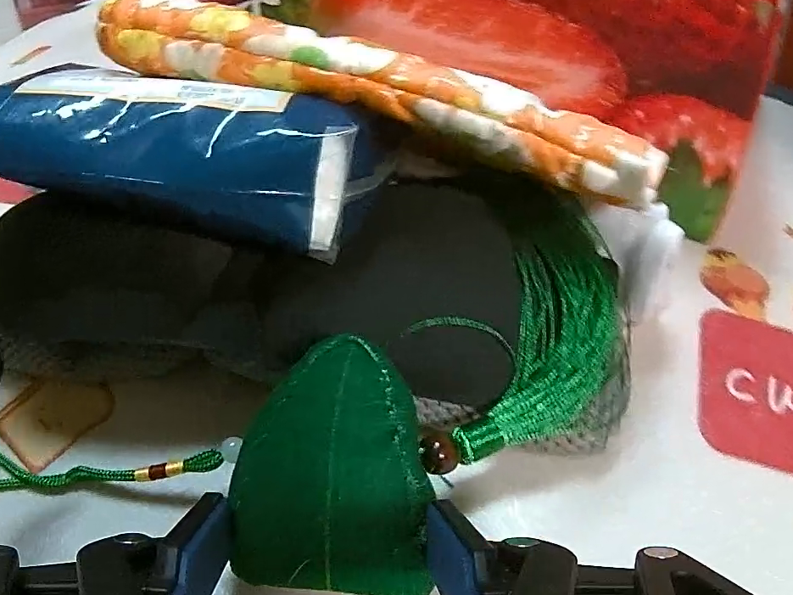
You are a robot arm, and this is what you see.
After spinning the image half a turn, is the strawberry box near (633, 17) on the left-hand side?
Answer:
yes
After a quarter turn to the left, which edge would the strawberry box near (633, 17) be closer to, the bottom or top?
Answer:
top
